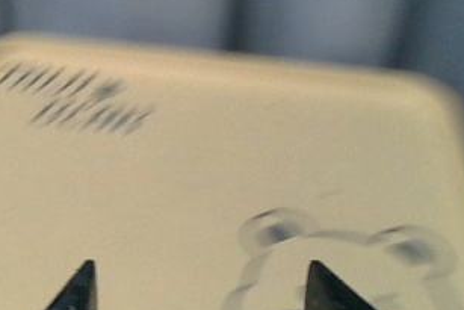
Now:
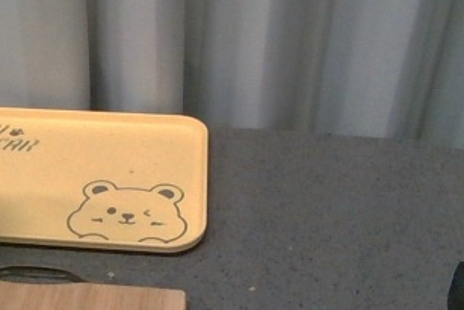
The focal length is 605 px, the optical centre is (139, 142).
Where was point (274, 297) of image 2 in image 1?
out of view
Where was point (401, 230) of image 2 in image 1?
out of view
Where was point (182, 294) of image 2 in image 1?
out of view
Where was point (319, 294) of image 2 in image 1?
out of view
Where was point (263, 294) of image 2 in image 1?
out of view
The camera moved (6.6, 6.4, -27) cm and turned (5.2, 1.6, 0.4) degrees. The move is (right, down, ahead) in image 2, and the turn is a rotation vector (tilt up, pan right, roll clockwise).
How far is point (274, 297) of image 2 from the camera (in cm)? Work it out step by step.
Match in image 1: out of view, so can't triangulate
Depth by eye: about 46.9 cm
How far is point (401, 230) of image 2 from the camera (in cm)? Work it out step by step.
Match in image 1: out of view, so can't triangulate
Depth by eye: about 54.2 cm
